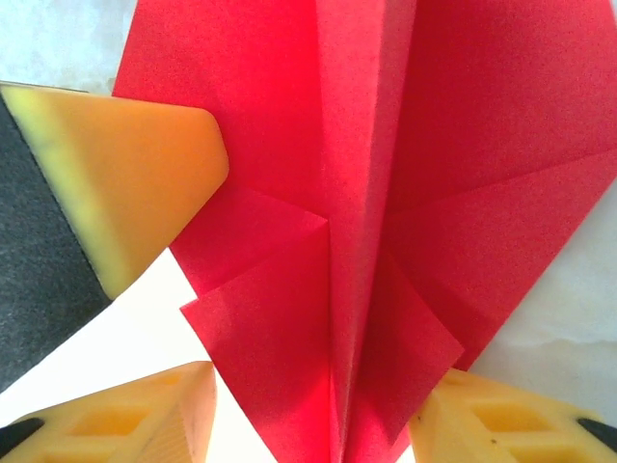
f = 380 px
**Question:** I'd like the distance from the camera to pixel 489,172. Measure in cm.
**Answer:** Maybe 7.7 cm.

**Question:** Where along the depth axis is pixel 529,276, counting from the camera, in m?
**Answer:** 0.078 m, roughly.

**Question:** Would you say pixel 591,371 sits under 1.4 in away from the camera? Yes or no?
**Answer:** No.

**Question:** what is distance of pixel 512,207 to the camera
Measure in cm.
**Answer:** Maybe 7.7 cm.

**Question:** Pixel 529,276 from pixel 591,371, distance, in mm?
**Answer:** roughly 23 mm

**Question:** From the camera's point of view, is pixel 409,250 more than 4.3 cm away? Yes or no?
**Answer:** Yes.

